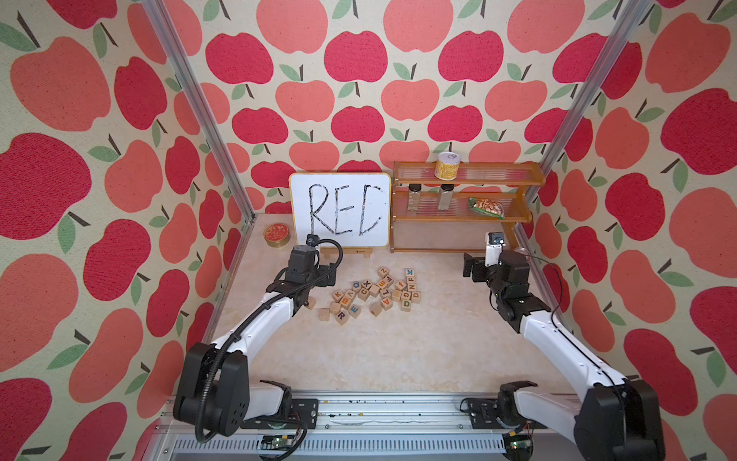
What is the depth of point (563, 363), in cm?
49.3
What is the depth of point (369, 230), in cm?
102.5
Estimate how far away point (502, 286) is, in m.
0.67
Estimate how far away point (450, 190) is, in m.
0.97
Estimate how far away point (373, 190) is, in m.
0.97
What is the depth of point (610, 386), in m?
0.42
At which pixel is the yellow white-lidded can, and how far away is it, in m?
(445, 171), 0.903 m
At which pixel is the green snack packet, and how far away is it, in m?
(494, 208), 0.962 m
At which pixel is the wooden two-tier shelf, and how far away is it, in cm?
(483, 209), 97.2 cm
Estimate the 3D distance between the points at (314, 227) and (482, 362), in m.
0.70
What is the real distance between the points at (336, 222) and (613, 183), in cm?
83.4
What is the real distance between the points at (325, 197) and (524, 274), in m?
0.65
